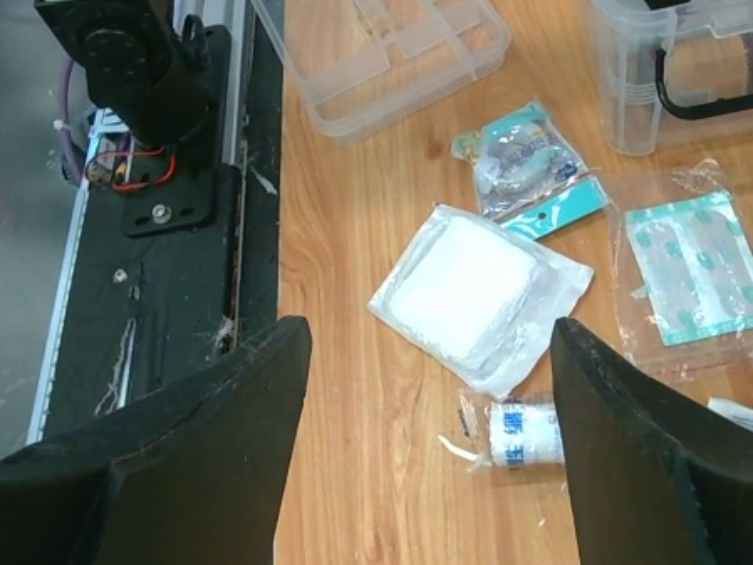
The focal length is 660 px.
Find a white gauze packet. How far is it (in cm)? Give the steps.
Pixel: (473, 294)
Edges: (436, 357), (519, 236)
Apparent span = √((519 − 436)² + (357 − 236)²) = 147 px
True span ≈ 9.0 cm
Distance from the camera = focal length × true span ÷ apparent span = 660 × 9.0 ÷ 147 = 40.4 cm
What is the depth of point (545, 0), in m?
0.509
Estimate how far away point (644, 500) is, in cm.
7.8
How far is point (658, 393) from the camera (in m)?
0.099
